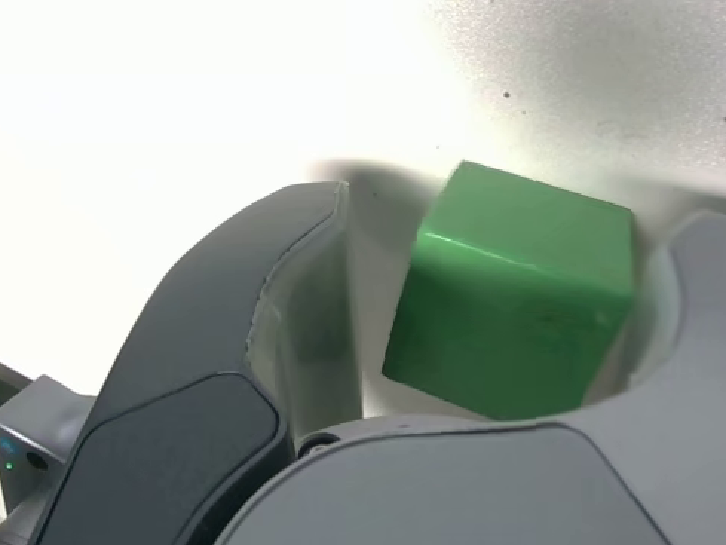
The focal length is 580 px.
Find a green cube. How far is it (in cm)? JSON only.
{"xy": [509, 291], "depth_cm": 10.9}
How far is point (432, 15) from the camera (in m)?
0.131
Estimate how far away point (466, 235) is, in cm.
11.2
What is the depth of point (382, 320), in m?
0.176
